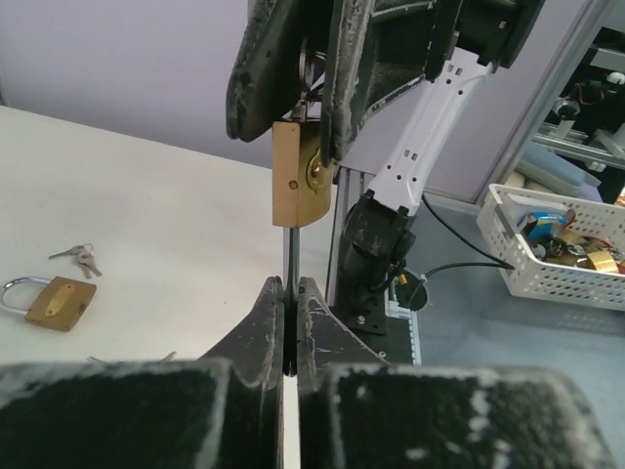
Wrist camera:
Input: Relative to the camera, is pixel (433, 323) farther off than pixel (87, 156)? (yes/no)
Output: no
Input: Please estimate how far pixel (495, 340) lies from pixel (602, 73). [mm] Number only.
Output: 891
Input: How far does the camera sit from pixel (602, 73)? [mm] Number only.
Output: 1093
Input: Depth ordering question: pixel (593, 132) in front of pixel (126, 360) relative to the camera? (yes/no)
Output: no
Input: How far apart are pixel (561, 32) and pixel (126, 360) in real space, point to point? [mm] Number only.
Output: 779
